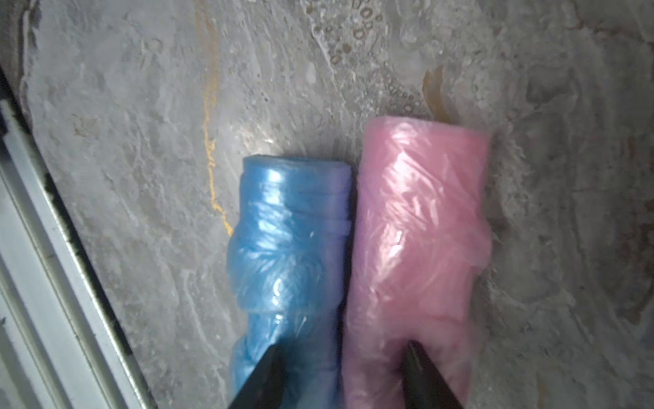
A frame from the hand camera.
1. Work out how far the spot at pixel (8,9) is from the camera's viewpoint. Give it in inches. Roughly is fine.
5
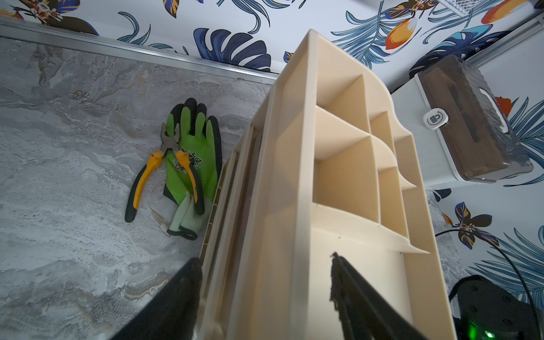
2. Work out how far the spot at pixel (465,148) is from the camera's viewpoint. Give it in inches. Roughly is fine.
19
